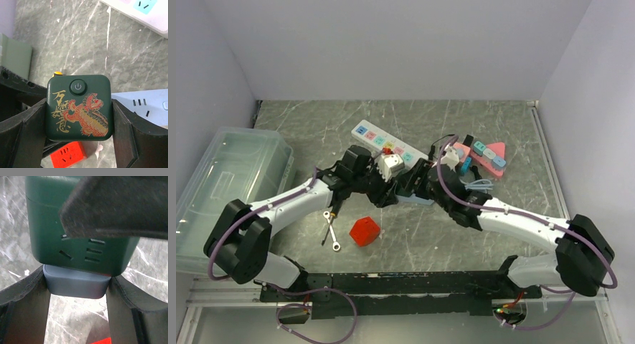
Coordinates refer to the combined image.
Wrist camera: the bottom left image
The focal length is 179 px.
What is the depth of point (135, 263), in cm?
26.3
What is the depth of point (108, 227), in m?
0.068
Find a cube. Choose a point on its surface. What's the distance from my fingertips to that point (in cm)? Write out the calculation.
Where the fingertips would meet: at (79, 267), depth ≈ 14.9 cm
Cube: at (77, 284), depth ≈ 11.5 cm
Ahead = object depth - fingertip depth = 11.5 - 14.9 = -3.4 cm
Right of the fingertips ≈ 0.0 cm
Down from the fingertips ≈ 0.7 cm
Distance = √(ahead² + right² + down²) = √((-3.4)² + 0.0² + 0.7²) = 3.5 cm
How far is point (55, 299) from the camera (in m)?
0.240
